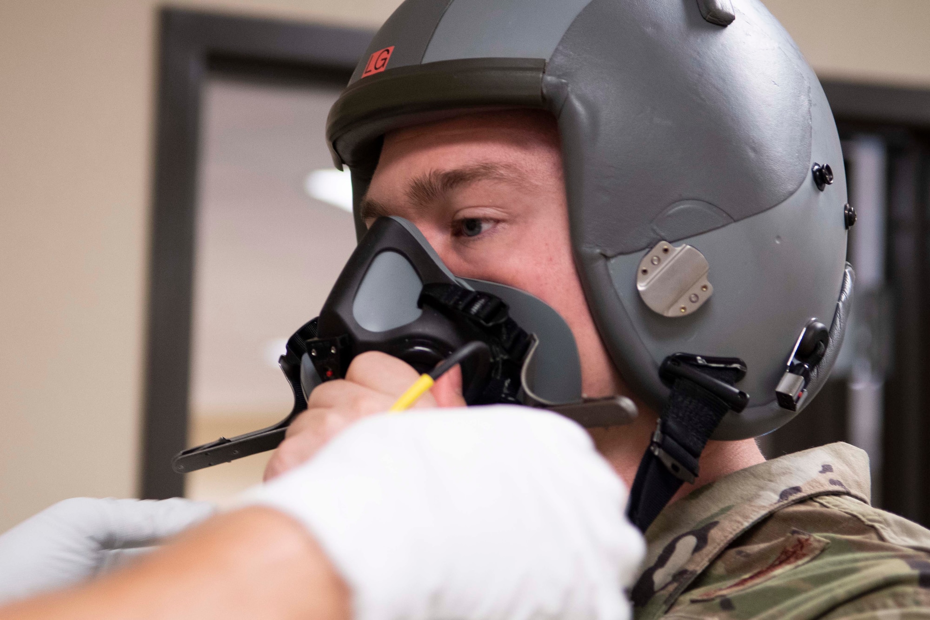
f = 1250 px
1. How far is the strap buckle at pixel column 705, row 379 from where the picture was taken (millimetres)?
Approximately 738 millimetres
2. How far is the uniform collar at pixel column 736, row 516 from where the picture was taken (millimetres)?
Approximately 749 millimetres
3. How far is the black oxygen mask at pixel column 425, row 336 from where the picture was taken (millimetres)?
Approximately 726 millimetres
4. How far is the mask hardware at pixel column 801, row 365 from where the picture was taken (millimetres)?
Approximately 769 millimetres
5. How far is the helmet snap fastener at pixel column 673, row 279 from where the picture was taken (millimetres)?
Approximately 747 millimetres
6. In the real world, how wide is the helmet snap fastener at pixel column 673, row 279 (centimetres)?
Approximately 4.6 centimetres
